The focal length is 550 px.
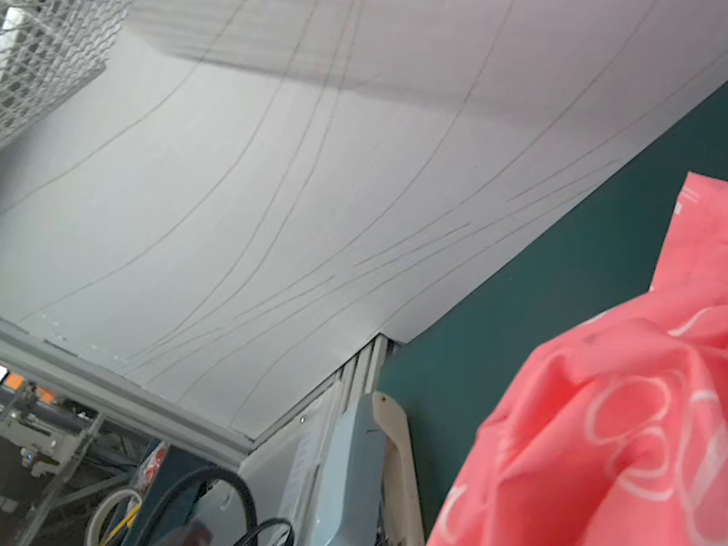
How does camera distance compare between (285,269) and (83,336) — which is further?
(83,336)

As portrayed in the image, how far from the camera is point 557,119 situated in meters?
0.390

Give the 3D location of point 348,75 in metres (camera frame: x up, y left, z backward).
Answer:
(0.137, 0.008, -0.407)

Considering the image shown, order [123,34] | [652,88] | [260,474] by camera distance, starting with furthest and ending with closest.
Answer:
[260,474]
[123,34]
[652,88]

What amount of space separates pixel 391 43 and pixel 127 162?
0.253 meters

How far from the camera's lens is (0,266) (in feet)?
2.013

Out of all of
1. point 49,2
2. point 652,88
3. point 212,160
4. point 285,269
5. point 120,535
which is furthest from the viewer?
point 120,535

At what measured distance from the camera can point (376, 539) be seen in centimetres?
35.6

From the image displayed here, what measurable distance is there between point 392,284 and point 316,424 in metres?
0.167

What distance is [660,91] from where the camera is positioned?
0.360 m

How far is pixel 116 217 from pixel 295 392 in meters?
0.260

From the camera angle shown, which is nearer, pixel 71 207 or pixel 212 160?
pixel 212 160

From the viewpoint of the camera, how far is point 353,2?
373 millimetres

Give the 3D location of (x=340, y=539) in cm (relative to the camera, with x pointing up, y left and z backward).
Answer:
(-14.3, 1.0, -32.8)

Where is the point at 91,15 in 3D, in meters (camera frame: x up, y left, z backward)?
(0.165, 0.180, -0.405)

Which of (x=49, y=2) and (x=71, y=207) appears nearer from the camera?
(x=49, y=2)

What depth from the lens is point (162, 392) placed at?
0.710 meters

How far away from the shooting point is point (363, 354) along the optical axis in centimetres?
59.1

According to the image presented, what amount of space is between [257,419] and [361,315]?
0.772ft

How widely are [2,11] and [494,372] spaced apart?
0.408 meters

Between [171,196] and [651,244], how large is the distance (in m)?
0.399

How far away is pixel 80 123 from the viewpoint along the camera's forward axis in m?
0.487

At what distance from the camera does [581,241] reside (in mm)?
376
